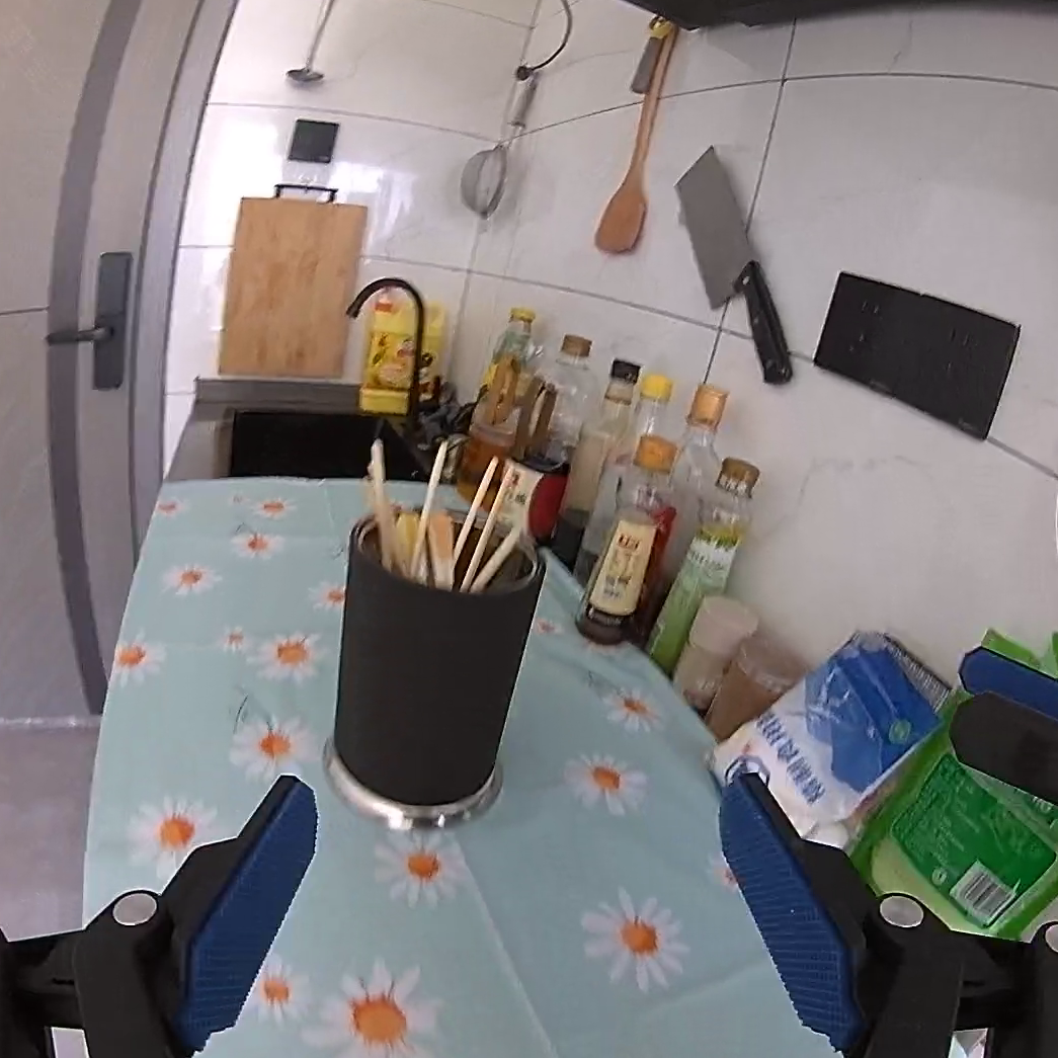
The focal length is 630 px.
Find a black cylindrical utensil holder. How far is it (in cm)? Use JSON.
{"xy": [426, 659], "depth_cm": 31.1}
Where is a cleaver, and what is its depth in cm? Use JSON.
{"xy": [713, 216], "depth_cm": 52.5}
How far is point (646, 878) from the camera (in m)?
0.37
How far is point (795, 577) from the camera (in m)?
0.51
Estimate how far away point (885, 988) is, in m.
0.06
